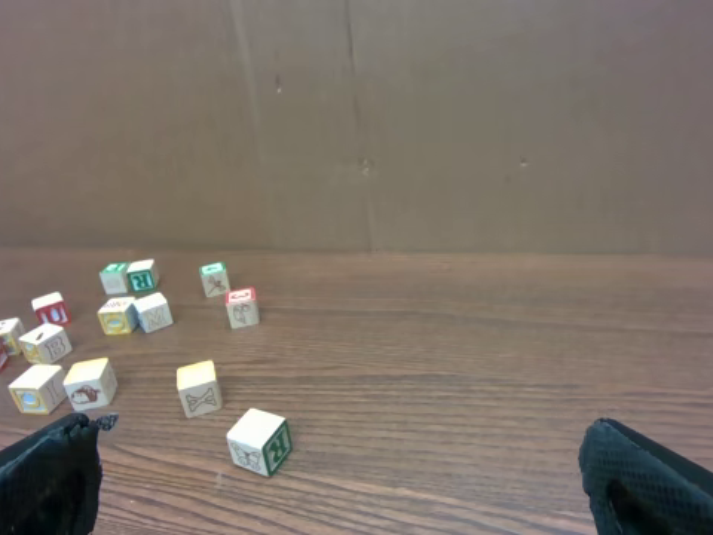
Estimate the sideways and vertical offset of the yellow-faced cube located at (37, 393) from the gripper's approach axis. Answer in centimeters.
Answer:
You'd move 26.5 centimeters left and 19.2 centimeters down.
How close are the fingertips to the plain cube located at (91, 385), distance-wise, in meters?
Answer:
Approximately 0.382 meters.
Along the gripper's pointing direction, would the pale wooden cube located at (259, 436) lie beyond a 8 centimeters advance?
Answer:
yes
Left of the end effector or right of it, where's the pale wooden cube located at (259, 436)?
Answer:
My answer: left.
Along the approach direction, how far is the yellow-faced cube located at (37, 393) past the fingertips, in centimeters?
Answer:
Around 24.6 centimeters to go.
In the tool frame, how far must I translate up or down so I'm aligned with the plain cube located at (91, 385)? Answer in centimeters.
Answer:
The gripper's vertical error to the plain cube located at (91, 385), expressed in its own frame, is 18.7 centimeters down.
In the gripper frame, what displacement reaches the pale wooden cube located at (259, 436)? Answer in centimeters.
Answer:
It's 6.3 centimeters left, 16.4 centimeters down and 17.1 centimeters forward.
